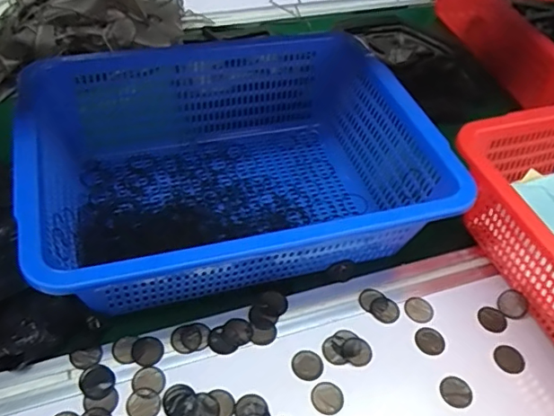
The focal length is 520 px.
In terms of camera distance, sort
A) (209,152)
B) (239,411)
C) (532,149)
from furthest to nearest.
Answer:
(209,152) > (532,149) > (239,411)

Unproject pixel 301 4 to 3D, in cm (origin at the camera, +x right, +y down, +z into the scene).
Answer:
(4.1, -35.1, 90.1)

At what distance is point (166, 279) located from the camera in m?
0.440

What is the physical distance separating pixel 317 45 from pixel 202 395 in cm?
42.3

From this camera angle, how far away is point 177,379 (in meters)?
0.440

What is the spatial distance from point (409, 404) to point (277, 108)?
379 mm

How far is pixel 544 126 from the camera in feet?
1.817

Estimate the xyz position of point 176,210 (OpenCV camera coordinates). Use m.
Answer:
(-0.111, 0.003, 0.568)

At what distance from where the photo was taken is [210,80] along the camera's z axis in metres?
0.613

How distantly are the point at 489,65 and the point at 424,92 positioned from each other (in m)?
0.212

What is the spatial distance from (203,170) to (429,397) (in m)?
0.344

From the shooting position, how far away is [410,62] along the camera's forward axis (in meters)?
0.723

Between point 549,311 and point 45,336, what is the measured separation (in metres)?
0.452

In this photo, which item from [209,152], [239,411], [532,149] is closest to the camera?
[239,411]

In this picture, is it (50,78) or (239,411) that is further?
(50,78)

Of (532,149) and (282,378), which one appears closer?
(282,378)

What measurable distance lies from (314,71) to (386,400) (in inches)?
15.44

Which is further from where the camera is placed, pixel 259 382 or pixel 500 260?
pixel 500 260

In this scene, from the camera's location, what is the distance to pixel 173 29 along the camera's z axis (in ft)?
2.571

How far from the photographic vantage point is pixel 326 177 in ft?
2.066

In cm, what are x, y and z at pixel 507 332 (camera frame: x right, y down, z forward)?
(22.1, 12.0, 50.7)

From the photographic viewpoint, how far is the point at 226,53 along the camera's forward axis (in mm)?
608

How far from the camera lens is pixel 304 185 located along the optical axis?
61.7 cm
